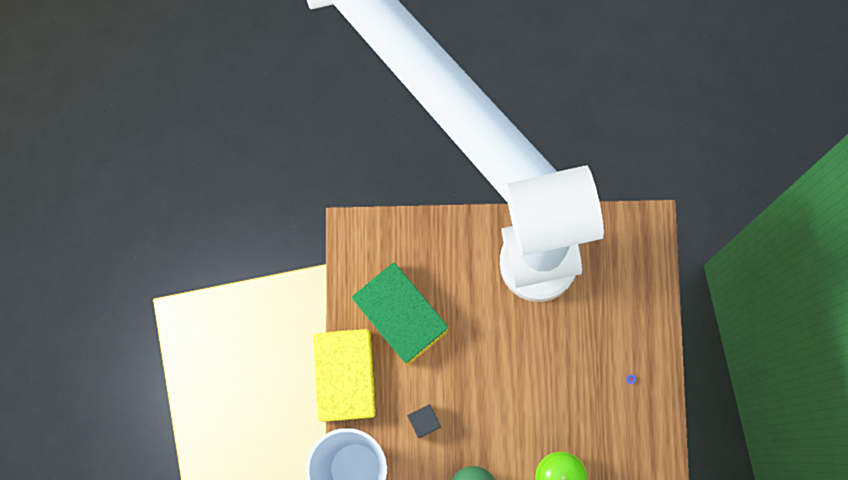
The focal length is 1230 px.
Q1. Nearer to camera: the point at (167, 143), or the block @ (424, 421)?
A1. the block @ (424, 421)

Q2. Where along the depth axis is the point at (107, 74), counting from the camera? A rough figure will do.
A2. roughly 2.5 m

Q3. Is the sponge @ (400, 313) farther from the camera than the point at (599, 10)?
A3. no

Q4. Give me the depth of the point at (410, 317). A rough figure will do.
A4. roughly 1.5 m

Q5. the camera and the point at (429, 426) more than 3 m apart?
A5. no

